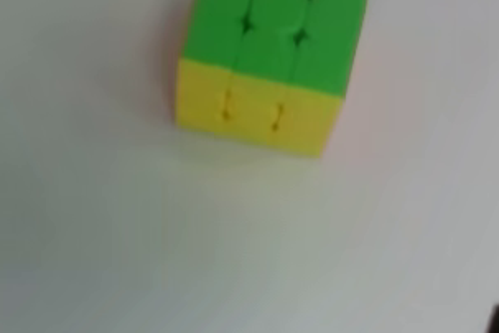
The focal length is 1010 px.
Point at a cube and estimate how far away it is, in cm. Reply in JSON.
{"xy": [279, 5], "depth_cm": 31.8}
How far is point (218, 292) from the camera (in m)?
0.346
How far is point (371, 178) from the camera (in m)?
0.359
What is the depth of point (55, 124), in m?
0.367
